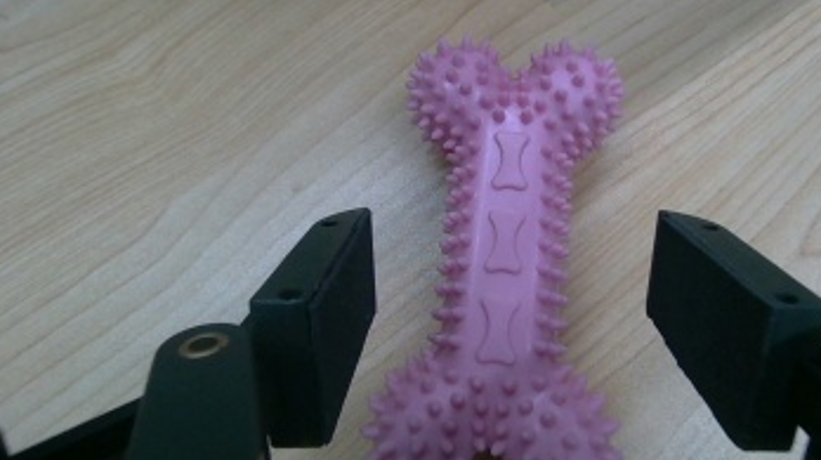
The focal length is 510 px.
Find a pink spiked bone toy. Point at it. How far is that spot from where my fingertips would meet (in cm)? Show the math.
Where the fingertips would meet: at (508, 251), depth ≈ 11.4 cm
Pink spiked bone toy: at (487, 392), depth ≈ 11.0 cm
Forward = object depth - fingertip depth = 11.0 - 11.4 = -0.4 cm
Right of the fingertips ≈ -0.5 cm
Down from the fingertips ≈ 3.0 cm
Total distance = √(forward² + right² + down²) = √((-0.4)² + (-0.5)² + 3.0²) = 3.1 cm
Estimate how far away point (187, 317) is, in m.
0.147
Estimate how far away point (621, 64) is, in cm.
16.4
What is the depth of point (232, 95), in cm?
16.7
